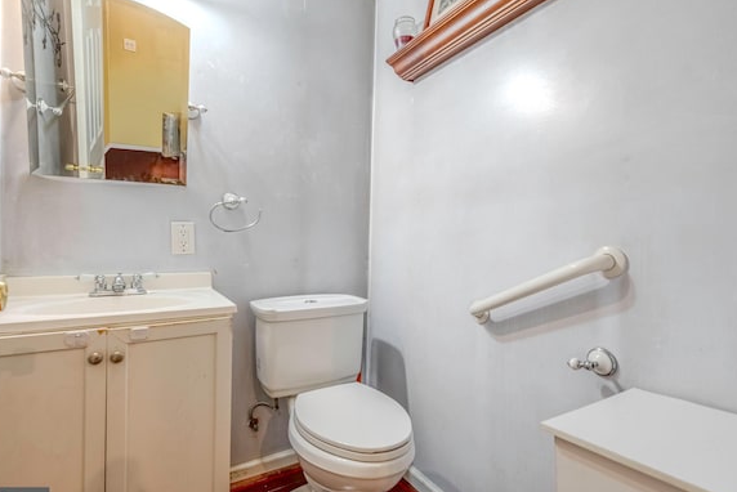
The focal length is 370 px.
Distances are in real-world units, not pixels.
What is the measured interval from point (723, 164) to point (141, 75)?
174cm

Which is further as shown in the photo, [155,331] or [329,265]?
[329,265]

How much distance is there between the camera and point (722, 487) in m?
0.49

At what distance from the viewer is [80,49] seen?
128 centimetres

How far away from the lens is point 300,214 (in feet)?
5.72

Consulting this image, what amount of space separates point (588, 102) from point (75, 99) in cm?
164

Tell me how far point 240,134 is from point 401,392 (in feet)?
4.39

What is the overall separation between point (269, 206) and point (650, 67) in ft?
4.55

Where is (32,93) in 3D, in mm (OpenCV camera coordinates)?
(-1098, -500, 1222)

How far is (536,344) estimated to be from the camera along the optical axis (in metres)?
1.11

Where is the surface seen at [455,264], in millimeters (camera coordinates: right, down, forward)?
(327, 70, 1390)

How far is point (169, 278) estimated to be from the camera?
1.46 meters

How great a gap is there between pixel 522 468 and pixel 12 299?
169 cm

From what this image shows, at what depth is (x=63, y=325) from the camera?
97cm

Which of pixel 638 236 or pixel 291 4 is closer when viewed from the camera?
pixel 638 236

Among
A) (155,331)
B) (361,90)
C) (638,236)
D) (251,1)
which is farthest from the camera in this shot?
(361,90)

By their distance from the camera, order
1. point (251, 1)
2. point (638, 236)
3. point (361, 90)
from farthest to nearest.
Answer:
point (361, 90) → point (251, 1) → point (638, 236)

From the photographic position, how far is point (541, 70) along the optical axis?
1.09 meters

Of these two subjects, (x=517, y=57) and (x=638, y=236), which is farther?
(x=517, y=57)

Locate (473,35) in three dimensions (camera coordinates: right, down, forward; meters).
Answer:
(0.36, -0.72, 1.26)

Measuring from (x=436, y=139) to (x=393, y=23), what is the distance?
2.34 feet

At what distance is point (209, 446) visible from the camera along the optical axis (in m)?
1.16

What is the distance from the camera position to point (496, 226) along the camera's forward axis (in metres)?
1.23
